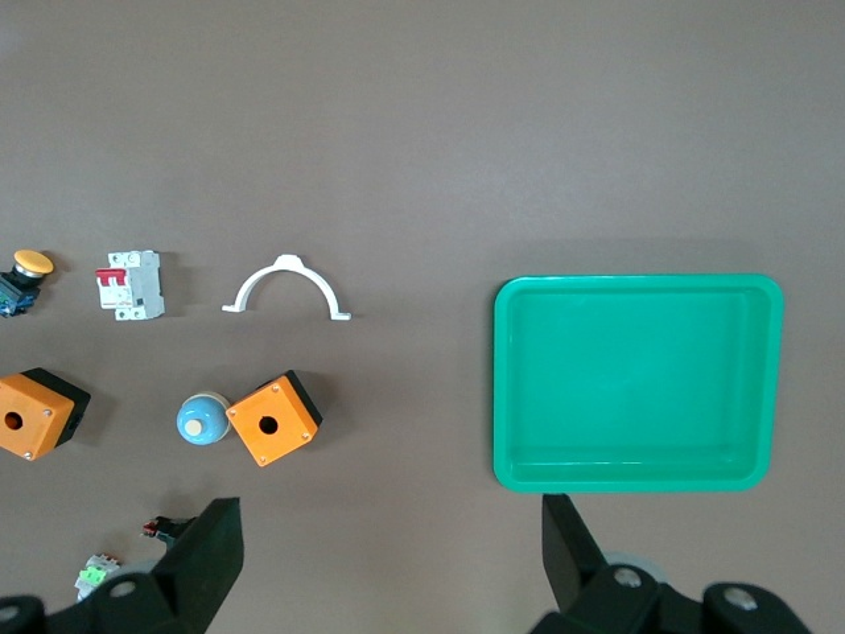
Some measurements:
Question: The breaker lands on which side, left or right, if the image is flipped top-to-bottom?
Answer: Left.

Question: If you rescaled a life-size picture of the breaker to the real size of the green tray at pixel 502,398, would it get smaller?
Answer: No.

Question: Assuming x increases rightward, does the breaker have a larger x-coordinate than the image's centre pixel?
Answer: No.

